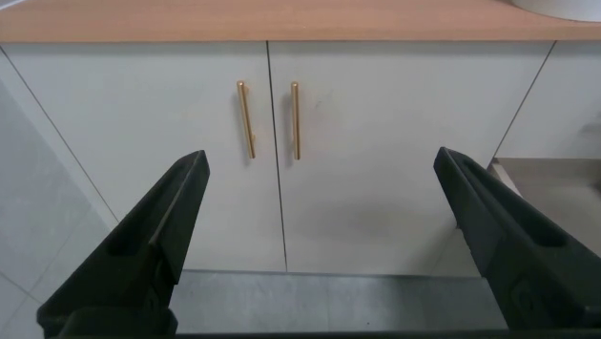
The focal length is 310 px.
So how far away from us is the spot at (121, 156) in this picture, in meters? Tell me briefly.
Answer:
From where the picture was taken, the spot at (121, 156) is about 0.589 m away.
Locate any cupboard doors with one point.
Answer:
(379, 169)
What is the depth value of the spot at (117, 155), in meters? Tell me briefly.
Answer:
Along the camera's viewing axis, the spot at (117, 155) is 0.587 m out.
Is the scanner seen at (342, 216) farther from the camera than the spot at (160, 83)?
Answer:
No scanner in view, so I can't say.
